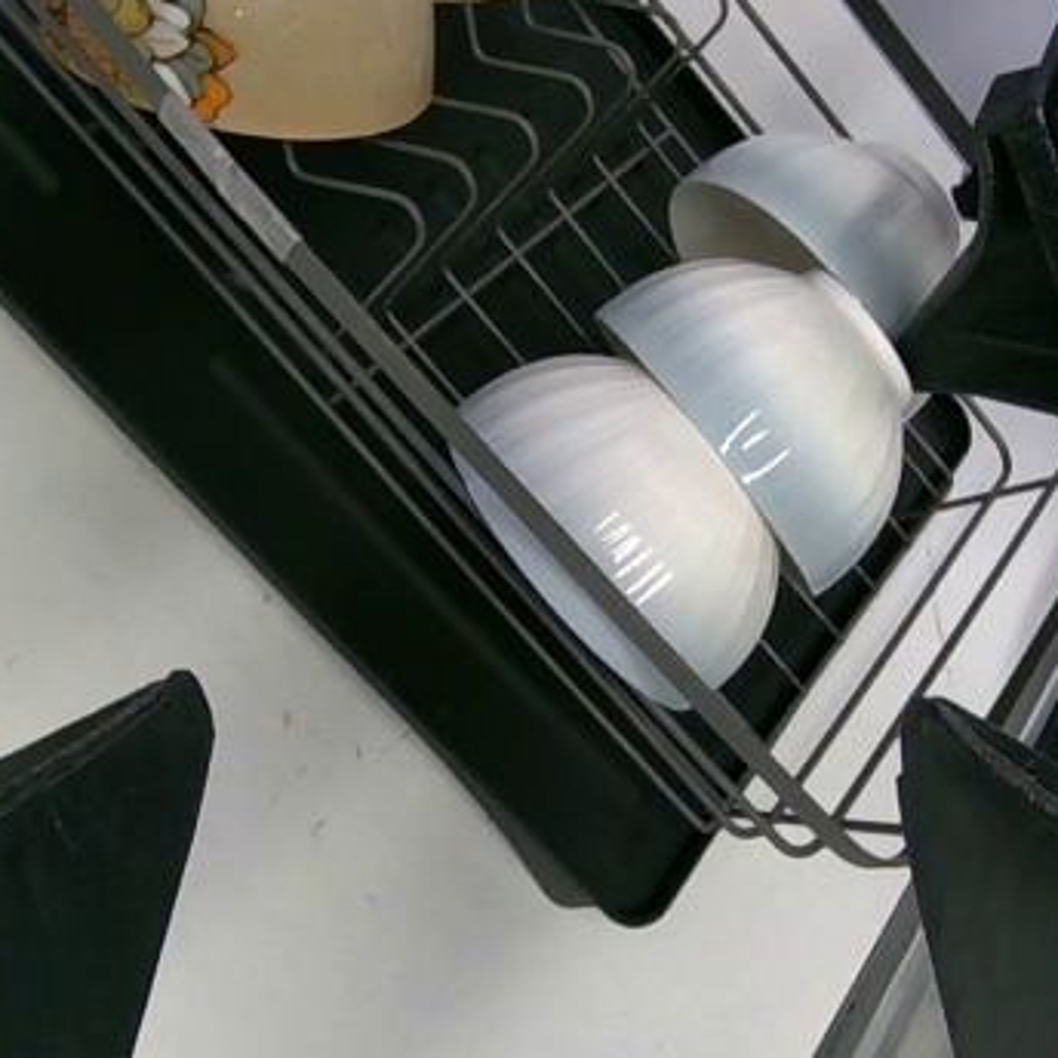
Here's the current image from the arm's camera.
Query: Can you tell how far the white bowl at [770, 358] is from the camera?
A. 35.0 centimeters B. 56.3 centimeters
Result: A
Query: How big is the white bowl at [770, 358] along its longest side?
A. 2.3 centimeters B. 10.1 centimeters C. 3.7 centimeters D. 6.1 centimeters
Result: B
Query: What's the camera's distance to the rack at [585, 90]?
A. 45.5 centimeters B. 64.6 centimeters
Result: A
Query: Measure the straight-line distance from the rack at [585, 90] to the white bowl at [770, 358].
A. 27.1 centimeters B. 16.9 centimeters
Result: B
